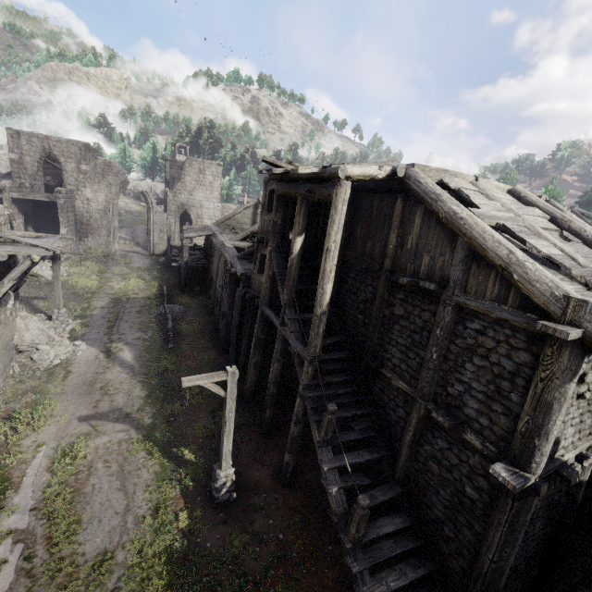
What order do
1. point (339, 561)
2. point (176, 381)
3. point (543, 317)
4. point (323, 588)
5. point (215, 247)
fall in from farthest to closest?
point (215, 247) → point (176, 381) → point (339, 561) → point (323, 588) → point (543, 317)

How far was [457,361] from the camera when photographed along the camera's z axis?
7105 mm

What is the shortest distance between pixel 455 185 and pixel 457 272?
3.28 metres

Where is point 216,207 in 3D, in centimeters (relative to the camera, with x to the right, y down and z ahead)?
(-960, -1073, 3594)

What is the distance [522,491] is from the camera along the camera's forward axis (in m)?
5.69

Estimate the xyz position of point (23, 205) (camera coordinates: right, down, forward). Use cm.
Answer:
(-2381, -788, 2588)

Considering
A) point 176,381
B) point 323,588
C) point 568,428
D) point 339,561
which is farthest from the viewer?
point 176,381

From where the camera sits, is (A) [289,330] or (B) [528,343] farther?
(A) [289,330]

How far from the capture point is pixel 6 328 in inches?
536

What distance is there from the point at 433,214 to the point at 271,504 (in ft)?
34.1

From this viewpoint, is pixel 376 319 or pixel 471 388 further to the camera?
pixel 376 319

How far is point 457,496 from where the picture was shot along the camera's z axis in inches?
276

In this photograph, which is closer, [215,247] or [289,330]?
[289,330]

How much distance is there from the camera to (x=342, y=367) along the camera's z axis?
10.0 m

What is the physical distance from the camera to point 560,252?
23.9 feet

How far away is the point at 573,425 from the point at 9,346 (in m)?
20.8

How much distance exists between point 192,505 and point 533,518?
9.21m

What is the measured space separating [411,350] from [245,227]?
2543 centimetres

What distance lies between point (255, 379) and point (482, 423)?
988 centimetres

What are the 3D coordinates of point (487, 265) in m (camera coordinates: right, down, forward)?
(4.27, -0.67, 6.59)

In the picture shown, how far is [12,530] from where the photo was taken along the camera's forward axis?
805 centimetres

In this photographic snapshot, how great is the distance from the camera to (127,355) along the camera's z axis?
16.2m

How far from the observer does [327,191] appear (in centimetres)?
834
